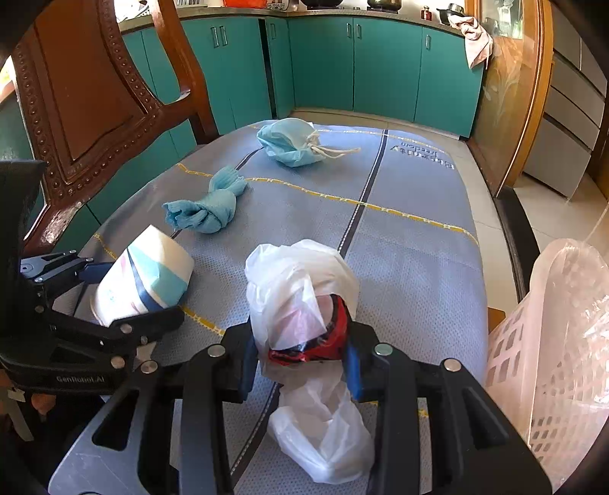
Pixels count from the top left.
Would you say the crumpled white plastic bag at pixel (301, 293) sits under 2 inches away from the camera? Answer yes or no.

No

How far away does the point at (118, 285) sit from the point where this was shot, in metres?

0.129 metres

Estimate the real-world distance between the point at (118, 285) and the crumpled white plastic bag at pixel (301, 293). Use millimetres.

136 millimetres

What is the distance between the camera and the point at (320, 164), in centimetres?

26.3 centimetres

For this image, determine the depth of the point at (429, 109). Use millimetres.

1159 millimetres

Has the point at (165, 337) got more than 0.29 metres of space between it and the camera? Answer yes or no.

No

